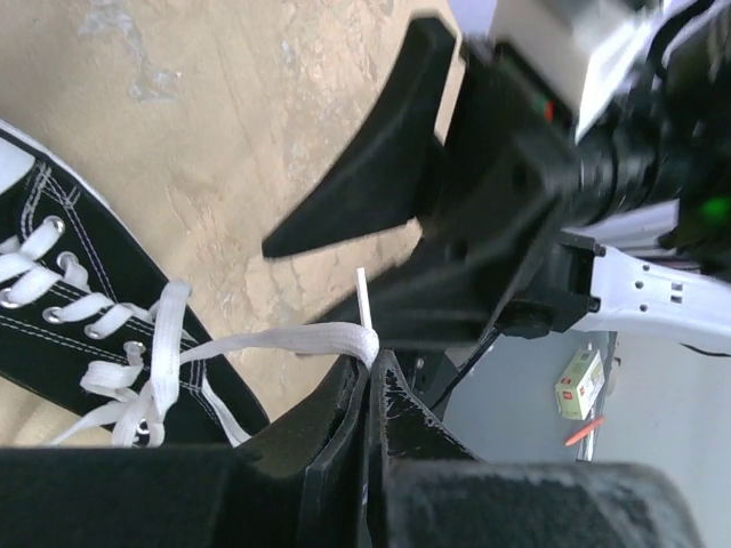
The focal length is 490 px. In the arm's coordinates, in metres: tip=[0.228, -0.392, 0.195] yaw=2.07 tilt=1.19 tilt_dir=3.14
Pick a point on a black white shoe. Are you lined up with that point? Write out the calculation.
Black white shoe: at (30, 268)
Where the gripper would land if lowered straight down: (120, 349)
Offset right in the picture ~ -0.055 m
Offset up in the picture ~ 0.033 m
Picture right, in the arm's axes = (cos(yaw), sin(yaw)) = (cos(2.07), sin(2.07)) = (-0.479, 0.878)
Picture up, in the arm's axes = (-sin(yaw), cos(yaw)) = (-0.878, -0.479)
Move = offset right * picture right + offset up * picture up = -0.055 * (-0.479, 0.878) + 0.033 * (-0.878, -0.479) = (-0.003, -0.064) m
New position = tip + move = (0.228, -0.392) + (-0.003, -0.064) = (0.225, -0.456) m
Length of the move = sqrt((-0.003)**2 + (-0.064)**2) = 0.064 m
Lined up (within 0.02 m)? 0.064 >= 0.02, so no
